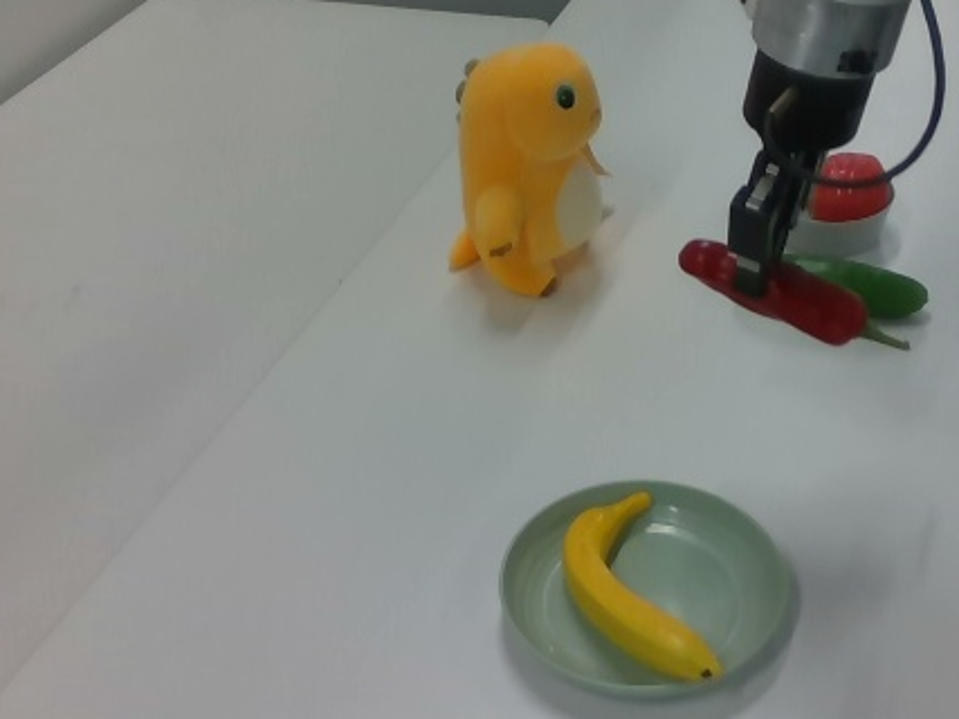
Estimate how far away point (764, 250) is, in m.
0.884
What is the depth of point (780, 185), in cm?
86.2
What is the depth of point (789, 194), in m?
0.888
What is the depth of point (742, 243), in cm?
89.7
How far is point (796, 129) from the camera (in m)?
0.842
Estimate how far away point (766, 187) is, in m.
0.860
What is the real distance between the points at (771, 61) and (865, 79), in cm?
5.9
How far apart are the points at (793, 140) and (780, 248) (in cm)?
12.3
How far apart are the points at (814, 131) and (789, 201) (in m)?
0.061
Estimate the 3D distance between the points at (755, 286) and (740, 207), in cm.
9.4
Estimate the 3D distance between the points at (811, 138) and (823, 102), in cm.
2.5
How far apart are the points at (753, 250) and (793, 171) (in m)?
0.058
